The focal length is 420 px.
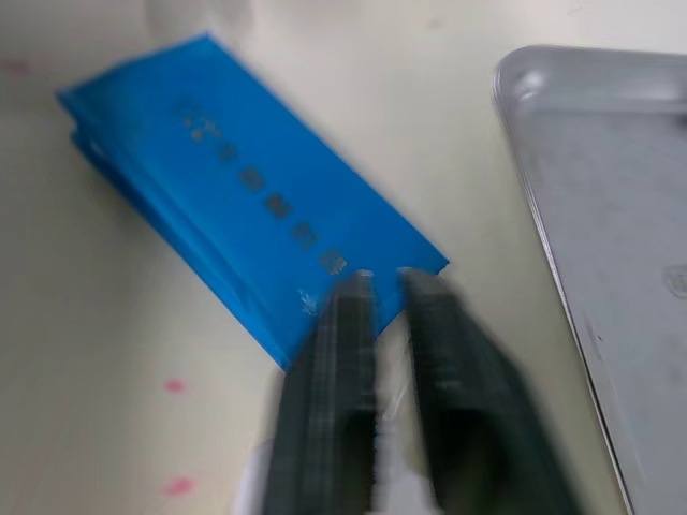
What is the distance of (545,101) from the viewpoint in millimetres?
263

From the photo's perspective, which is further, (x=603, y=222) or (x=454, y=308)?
(x=603, y=222)

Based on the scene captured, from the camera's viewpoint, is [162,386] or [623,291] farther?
[623,291]

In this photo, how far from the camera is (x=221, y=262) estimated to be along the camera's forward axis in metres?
0.16

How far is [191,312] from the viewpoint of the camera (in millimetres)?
174

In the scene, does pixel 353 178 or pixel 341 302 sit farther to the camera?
pixel 353 178

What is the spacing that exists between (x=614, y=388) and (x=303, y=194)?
167 millimetres

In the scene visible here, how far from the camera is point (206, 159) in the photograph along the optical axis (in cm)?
17.7

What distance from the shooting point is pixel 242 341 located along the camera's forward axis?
0.17 metres

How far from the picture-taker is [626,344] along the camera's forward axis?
0.20 meters

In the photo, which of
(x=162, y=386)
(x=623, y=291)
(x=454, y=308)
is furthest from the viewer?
(x=623, y=291)

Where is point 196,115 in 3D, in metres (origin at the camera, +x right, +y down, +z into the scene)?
(-0.063, -0.061, 0.186)

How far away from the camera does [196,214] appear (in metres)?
0.17

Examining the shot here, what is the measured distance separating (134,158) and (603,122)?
281 mm

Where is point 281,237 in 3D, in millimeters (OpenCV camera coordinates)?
(-24, -7, 170)

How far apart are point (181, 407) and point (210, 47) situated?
6.50 inches

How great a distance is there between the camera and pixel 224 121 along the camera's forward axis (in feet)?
0.62

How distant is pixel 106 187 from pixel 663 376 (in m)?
0.28

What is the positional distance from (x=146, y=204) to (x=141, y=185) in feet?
0.04

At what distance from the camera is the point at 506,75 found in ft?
0.89

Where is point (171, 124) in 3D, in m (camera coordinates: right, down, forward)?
(-0.073, -0.055, 0.180)

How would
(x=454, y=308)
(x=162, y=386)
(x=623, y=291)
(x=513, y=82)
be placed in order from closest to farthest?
(x=454, y=308), (x=162, y=386), (x=623, y=291), (x=513, y=82)

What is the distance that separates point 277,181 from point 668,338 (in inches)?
8.26
